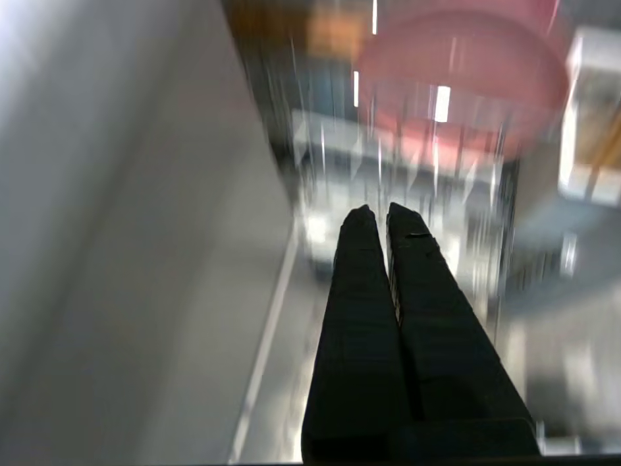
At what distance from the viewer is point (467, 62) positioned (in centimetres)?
44.5

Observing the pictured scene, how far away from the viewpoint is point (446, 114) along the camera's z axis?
473 mm

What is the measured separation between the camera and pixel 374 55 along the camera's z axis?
1.513ft

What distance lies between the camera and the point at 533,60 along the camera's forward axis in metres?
0.435

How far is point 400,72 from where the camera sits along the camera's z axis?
45.8 cm

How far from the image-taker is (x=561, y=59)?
16.75 inches

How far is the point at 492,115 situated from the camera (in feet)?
1.507

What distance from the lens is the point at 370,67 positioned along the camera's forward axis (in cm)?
46.5
